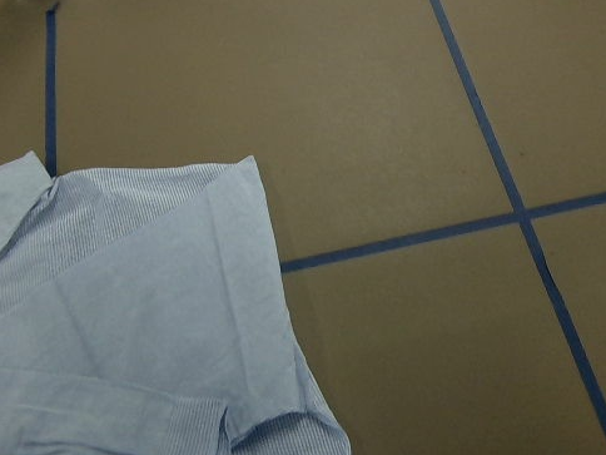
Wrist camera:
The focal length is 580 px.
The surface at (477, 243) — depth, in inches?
18.6
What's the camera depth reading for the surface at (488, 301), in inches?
17.7
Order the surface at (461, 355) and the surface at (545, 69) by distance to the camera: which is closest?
surface at (461, 355)
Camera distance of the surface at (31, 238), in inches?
19.8
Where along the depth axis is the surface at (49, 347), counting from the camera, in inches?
17.9
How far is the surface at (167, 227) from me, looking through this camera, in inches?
19.7
